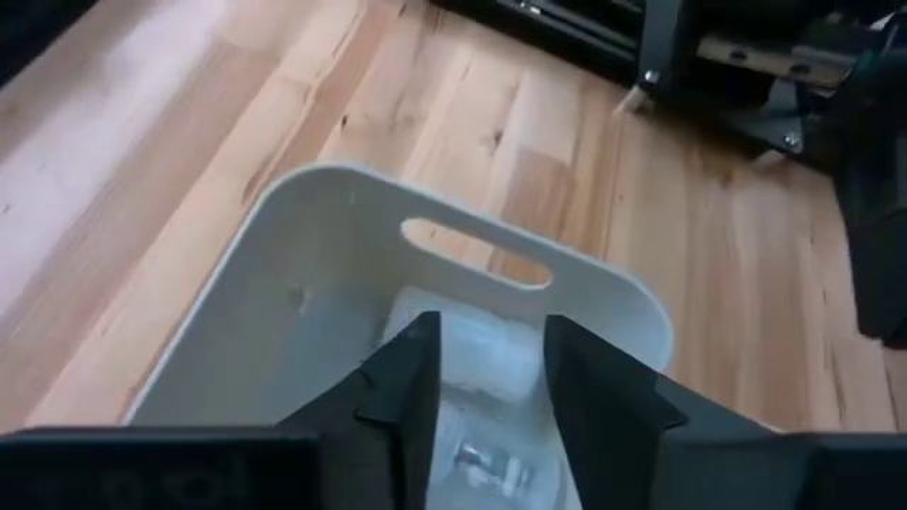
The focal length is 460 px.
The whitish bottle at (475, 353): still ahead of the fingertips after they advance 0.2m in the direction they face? nope
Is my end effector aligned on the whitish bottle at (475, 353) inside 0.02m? nope
